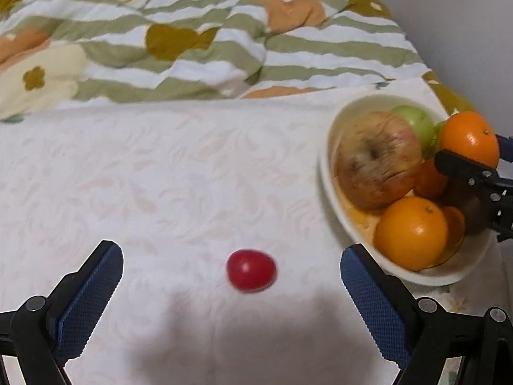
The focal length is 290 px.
Is the red cherry tomato farther from the camera than the pale floral cloth, or is it the other way around?
Answer:
pale floral cloth
Estimate the red cherry tomato's real width, not how big it looks in the image. Answer in cm. Number only.
Answer:
3.5
